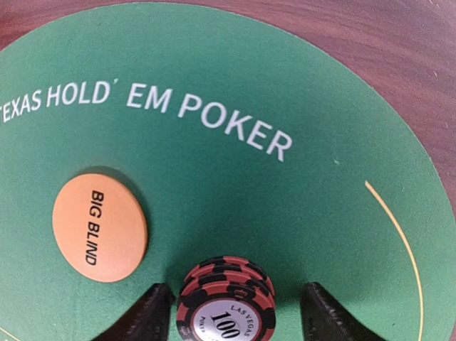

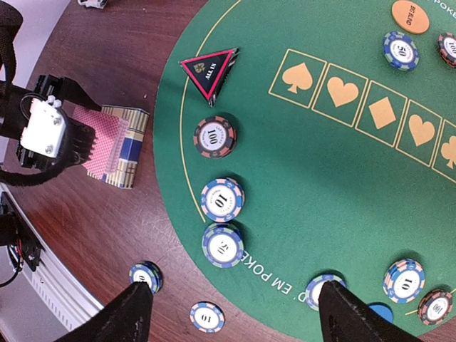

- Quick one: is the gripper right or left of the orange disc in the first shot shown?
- Right.
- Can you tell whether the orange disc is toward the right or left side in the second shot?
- Right.
